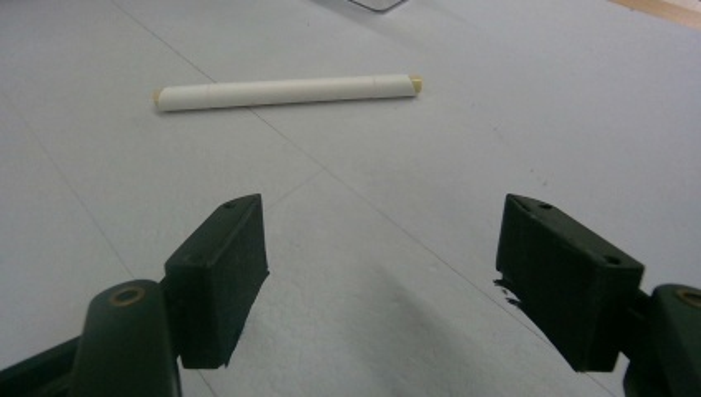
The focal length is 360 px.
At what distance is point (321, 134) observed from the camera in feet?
0.629

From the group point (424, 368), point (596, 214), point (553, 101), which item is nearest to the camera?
point (424, 368)

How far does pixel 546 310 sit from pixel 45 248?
0.595 feet

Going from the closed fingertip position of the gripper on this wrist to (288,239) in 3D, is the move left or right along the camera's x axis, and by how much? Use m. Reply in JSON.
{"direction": "left", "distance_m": 0.035}

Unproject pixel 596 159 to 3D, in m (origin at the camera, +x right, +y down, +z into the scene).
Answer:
(0.130, -0.020, 0.188)

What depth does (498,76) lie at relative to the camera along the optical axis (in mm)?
229

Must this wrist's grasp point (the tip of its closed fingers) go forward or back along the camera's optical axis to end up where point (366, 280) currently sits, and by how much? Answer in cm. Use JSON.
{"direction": "forward", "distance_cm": 3.1}

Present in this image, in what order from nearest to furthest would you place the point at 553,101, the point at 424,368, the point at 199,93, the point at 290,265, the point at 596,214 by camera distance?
the point at 424,368 < the point at 290,265 < the point at 596,214 < the point at 199,93 < the point at 553,101

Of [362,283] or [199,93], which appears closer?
[362,283]

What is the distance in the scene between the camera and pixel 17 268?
141mm

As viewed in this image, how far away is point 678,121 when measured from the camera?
210 millimetres

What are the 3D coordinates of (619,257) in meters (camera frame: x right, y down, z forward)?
(0.051, 0.011, 0.067)

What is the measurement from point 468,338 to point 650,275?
86 mm

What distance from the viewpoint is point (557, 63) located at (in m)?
0.241

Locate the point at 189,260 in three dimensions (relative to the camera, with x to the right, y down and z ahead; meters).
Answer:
(-0.029, 0.011, 0.066)

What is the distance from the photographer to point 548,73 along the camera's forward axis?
23.4 cm

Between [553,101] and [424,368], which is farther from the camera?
[553,101]

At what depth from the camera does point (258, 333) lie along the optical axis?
0.424 ft

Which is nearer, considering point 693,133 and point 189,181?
point 189,181

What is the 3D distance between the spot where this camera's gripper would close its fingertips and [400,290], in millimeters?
43

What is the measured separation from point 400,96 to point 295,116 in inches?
2.50

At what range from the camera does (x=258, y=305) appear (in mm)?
135

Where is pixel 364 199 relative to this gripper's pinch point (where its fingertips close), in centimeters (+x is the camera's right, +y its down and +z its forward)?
(-0.2, -0.6, 5.4)

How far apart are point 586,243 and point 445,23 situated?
0.791ft

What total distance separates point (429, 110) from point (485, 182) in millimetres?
57

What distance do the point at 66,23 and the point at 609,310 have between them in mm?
338

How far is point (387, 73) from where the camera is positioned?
22.7 cm
